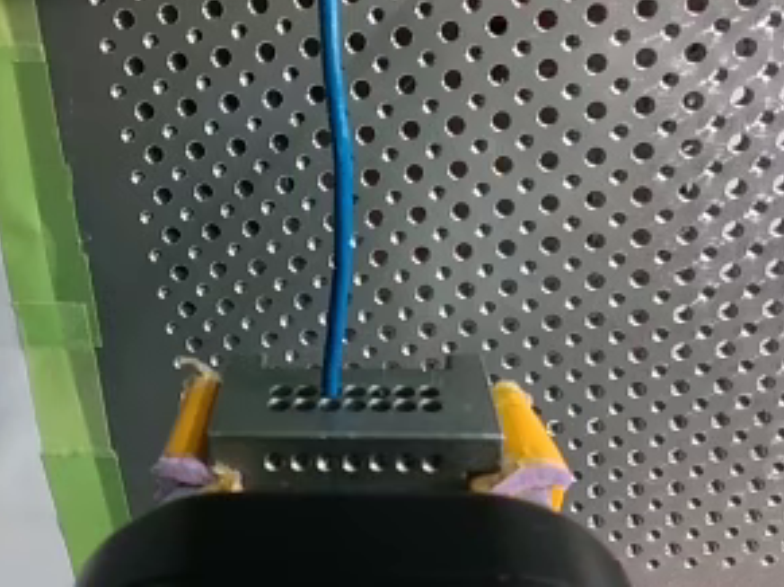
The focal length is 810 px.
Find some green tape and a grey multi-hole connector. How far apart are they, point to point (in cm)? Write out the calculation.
Green tape: at (20, 179), depth ~ 39.2 cm
Grey multi-hole connector: at (402, 434), depth ~ 11.1 cm
Offset across the image ~ 18.0 cm
Depth offset = 39.2 - 11.1 = 28.1 cm
Distance = sqrt(offset across the image**2 + depth offset**2) = sqrt(18.0**2 + 28.1**2) = 33.4 cm
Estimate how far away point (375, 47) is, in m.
0.351
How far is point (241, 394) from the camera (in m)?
0.120
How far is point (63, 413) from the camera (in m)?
0.443
